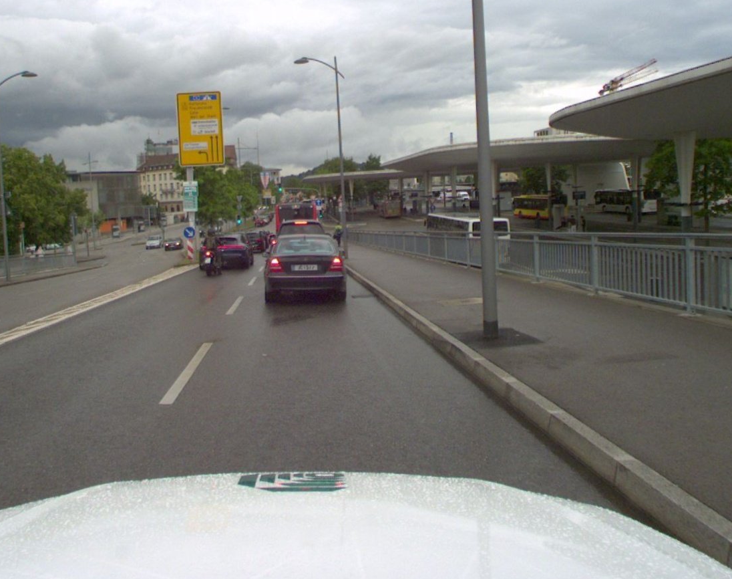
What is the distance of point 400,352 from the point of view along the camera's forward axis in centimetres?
797

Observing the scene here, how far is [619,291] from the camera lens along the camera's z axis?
33.7 ft

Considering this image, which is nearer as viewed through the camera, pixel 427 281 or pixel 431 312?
pixel 431 312

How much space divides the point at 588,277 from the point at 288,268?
5341mm

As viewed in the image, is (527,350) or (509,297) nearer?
(527,350)

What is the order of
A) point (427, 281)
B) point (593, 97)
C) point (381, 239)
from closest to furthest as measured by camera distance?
point (427, 281)
point (593, 97)
point (381, 239)

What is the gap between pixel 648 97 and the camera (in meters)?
19.2

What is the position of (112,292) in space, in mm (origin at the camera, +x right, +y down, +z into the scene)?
(-6851, 98, 16668)

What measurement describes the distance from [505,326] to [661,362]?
242 centimetres

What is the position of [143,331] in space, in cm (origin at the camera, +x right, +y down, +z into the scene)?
(-343, 64, 960)

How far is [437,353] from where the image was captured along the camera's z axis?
810cm

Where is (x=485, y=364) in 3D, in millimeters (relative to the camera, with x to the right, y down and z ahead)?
(1093, 694, 6559)

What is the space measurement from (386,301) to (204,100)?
22.6 meters

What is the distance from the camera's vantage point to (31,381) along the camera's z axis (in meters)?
6.39

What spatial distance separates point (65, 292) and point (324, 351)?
1298 cm

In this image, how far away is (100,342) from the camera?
28.5ft

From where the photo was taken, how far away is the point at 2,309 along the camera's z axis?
1349cm

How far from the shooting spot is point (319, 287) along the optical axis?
12.8 meters

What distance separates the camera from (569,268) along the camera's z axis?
39.5 feet

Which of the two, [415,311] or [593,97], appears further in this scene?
[593,97]

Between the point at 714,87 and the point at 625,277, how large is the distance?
9.74m

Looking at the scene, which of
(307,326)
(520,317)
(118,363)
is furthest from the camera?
(307,326)

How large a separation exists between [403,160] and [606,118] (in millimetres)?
34495
